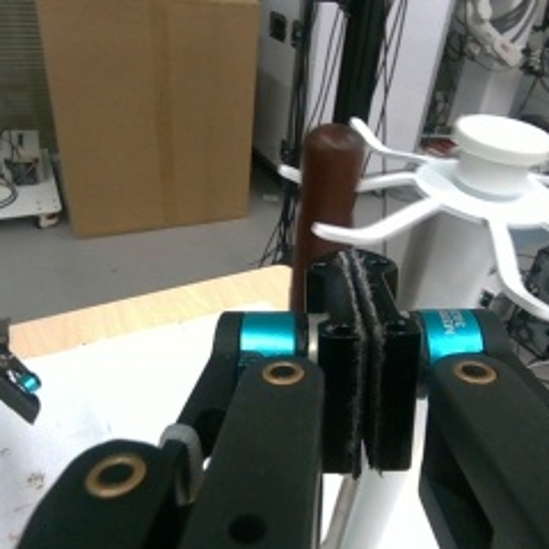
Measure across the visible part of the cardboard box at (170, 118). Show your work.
Actual span ~ 72.2 cm
Endpoints: (56, 118), (252, 118)
Span in the image = 252 - 56 = 196 px
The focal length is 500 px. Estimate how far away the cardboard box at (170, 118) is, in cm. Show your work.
Depth = focal length * actual span / span in the image = 500 * 72.2 / 196 = 184.2 cm
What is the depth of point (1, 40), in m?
2.060
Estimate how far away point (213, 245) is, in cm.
202.7
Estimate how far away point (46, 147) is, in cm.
237.9
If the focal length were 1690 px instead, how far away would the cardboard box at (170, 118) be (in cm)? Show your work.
Depth = focal length * actual span / span in the image = 1690 * 72.2 / 196 = 622.5 cm
